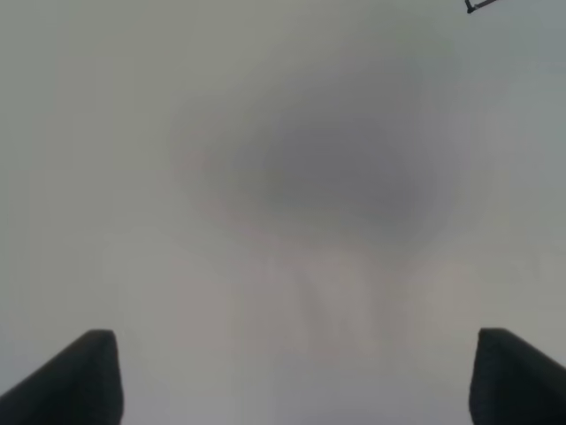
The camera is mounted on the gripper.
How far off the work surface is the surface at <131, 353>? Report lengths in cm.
Its height is 0.0 centimeters.
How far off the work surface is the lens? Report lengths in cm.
The camera is at 36.1 centimeters.
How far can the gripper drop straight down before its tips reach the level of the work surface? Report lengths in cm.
The drop is 24.1 centimeters.
